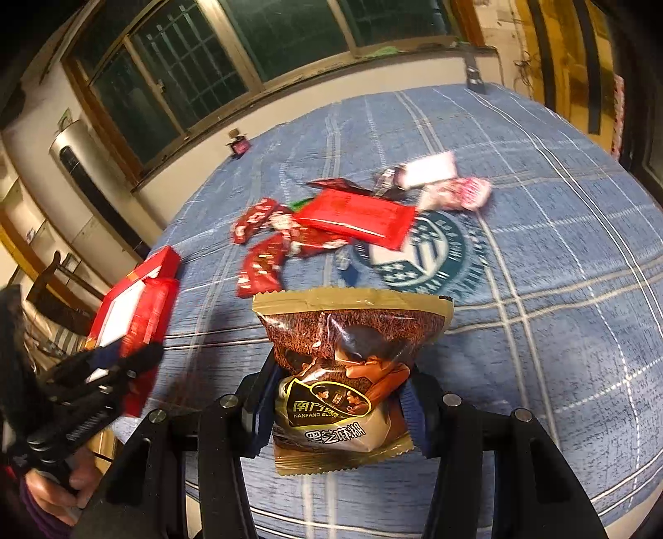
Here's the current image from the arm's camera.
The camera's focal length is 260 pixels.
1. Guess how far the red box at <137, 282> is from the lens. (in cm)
34.3cm from the camera.
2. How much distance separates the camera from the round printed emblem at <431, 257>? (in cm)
The camera is 19.6cm from the round printed emblem at <431, 257>.
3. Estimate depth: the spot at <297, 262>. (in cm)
Around 24.1cm.
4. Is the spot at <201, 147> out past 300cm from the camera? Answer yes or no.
No
